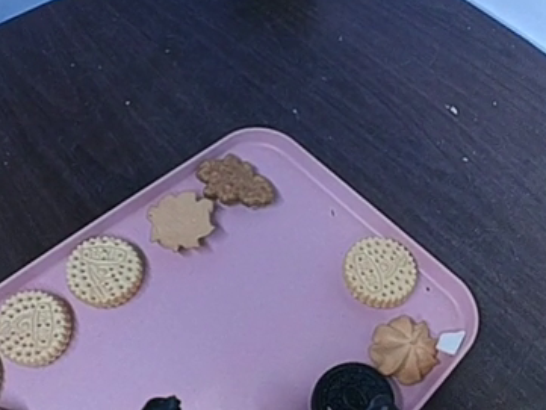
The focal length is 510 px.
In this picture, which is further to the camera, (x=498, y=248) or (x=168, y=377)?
(x=498, y=248)

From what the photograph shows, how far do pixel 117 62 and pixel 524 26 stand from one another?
0.452m

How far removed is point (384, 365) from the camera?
0.289 metres

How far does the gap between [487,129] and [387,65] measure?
10.8 cm

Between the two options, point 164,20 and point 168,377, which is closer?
point 168,377

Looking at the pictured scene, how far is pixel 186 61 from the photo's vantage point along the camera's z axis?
431 millimetres

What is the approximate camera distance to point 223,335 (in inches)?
11.70

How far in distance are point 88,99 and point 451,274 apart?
0.307 meters

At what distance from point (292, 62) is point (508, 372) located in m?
0.307

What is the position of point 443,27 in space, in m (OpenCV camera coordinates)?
(0.181, -0.182, 0.496)

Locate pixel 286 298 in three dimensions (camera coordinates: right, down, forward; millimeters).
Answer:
(8, 58, 314)

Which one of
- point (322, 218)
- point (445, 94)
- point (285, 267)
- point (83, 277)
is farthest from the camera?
point (445, 94)

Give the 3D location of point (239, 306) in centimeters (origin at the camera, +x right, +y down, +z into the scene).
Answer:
(-2.0, 6.2, 30.9)

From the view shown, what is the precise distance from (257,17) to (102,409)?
1.230ft

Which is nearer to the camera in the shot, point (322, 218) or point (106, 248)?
point (106, 248)

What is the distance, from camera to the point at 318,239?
0.339 m

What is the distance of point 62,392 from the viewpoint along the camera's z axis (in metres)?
0.266

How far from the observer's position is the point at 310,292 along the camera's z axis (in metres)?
0.318

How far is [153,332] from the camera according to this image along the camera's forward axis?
11.55 inches

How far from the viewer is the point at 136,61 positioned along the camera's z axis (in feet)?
1.394

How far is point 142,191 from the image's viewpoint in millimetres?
334

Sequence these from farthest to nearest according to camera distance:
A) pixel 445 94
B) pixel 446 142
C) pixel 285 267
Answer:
pixel 445 94 → pixel 446 142 → pixel 285 267
